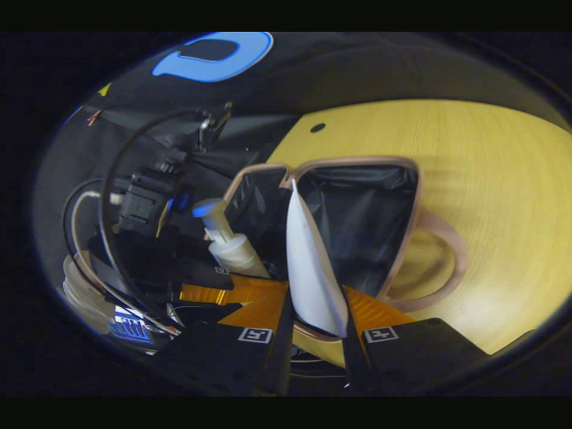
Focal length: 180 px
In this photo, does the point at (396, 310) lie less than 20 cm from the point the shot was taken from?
Yes.
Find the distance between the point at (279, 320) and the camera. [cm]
About 8.6 cm.
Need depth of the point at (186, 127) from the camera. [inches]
About 18.1 in.
